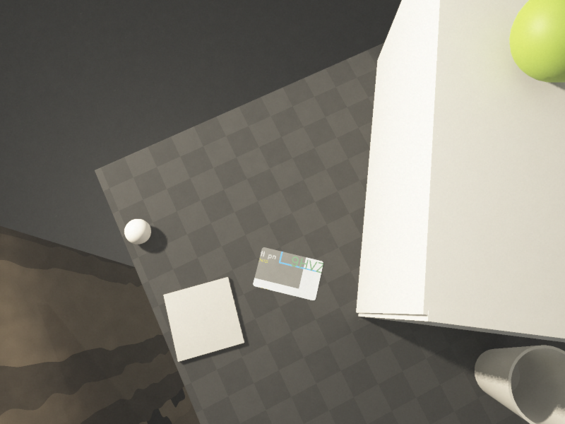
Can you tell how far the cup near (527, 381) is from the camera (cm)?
55.8 centimeters
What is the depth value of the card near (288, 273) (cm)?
60.2 centimeters
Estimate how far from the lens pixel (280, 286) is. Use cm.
59.8 centimeters
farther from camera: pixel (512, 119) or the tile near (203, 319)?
The tile near (203, 319)
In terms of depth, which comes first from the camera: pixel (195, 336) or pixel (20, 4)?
Pixel (195, 336)
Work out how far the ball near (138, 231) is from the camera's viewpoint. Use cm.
57.9 centimeters
